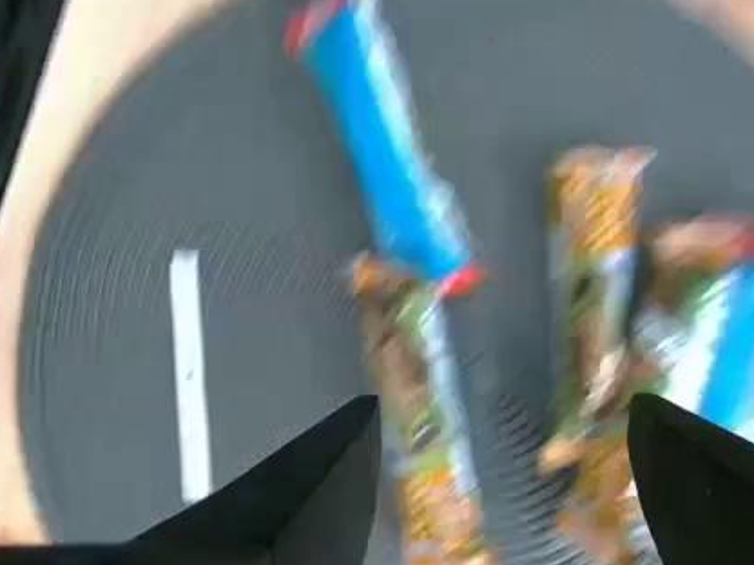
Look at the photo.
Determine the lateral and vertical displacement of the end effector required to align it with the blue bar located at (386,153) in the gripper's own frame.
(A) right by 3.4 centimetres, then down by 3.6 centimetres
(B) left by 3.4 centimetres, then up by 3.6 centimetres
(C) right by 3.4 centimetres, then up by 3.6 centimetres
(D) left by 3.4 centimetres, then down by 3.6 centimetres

B

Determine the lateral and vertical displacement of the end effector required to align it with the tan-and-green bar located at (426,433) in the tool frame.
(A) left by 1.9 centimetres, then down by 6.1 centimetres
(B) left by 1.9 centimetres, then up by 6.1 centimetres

A

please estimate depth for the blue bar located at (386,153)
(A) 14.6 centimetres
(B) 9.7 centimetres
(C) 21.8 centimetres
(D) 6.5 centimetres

C

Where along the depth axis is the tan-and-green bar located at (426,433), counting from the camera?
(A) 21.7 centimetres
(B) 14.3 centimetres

A

